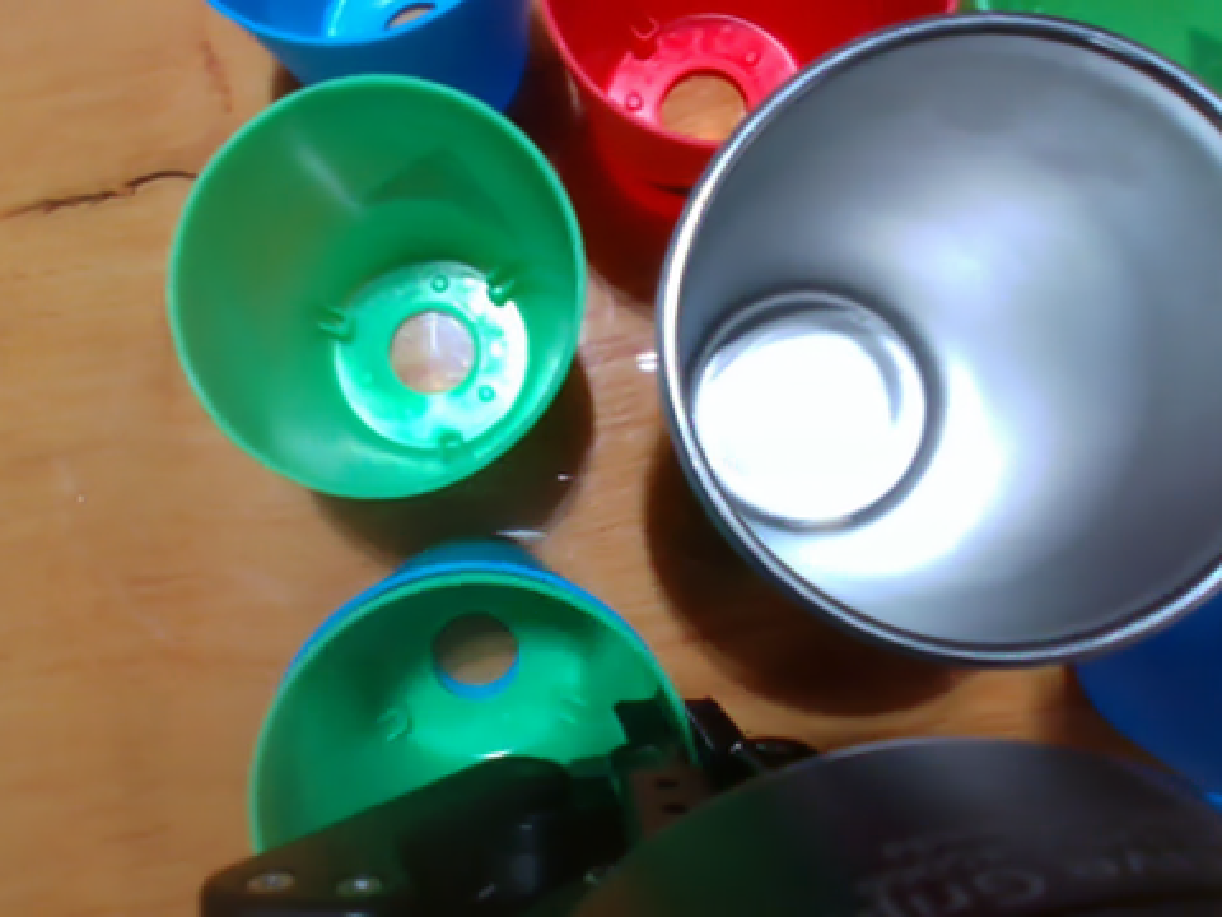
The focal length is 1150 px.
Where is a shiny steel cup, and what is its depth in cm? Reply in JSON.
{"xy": [966, 291], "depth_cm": 25.5}
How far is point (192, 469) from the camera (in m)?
0.304
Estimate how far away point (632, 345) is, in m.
0.298
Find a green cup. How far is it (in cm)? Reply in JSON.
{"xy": [378, 268], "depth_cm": 29.4}
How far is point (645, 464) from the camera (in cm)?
29.7
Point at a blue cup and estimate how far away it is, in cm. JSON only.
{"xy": [1182, 689], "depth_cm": 22.1}
